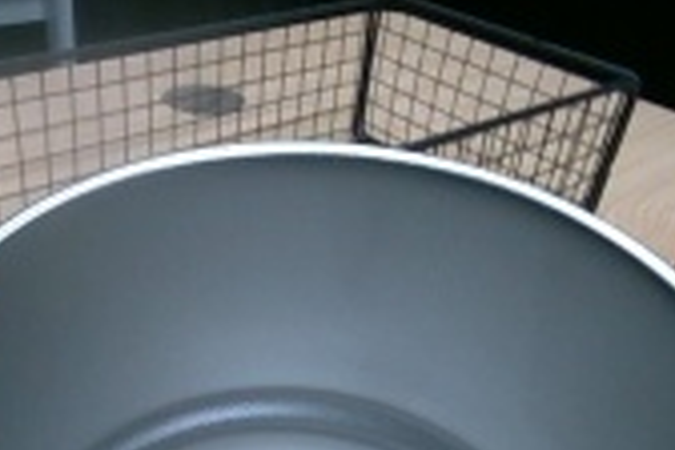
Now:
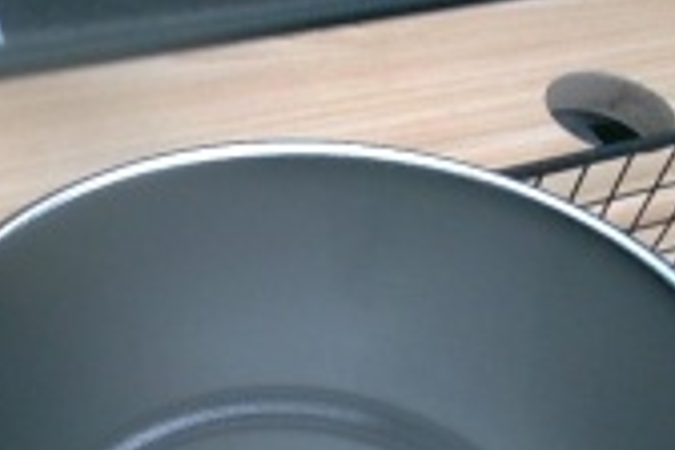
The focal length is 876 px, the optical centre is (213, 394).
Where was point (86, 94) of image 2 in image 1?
out of view
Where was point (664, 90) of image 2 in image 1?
[236, 87]
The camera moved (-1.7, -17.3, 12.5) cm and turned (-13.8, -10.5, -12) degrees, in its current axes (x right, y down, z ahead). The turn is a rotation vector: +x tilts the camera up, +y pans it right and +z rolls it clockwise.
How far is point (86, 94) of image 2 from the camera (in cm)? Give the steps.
Same point in image 1: out of view, so can't triangulate
Estimated depth ≈ 30.7 cm
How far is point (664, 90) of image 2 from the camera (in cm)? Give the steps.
Same point in image 1: (236, 87)
Lens distortion: small
Without the rotation = (236, 87) rotated by (13.8, 10.5, 12) degrees = (511, -158)
Parallax in y = -158 − 90 = -248 px
Pixels from centre = -158 − 394 = -552 px
Depth = (focal length × move down − pixels from centre × move ahead) ÷ parallax = (876 × (-17.3) − (-552) × 12.5) ÷ (-248) = (-15154.8 − (-6900)) ÷ (-248) = -8254.8 ÷ (-248) = 33.3 cm
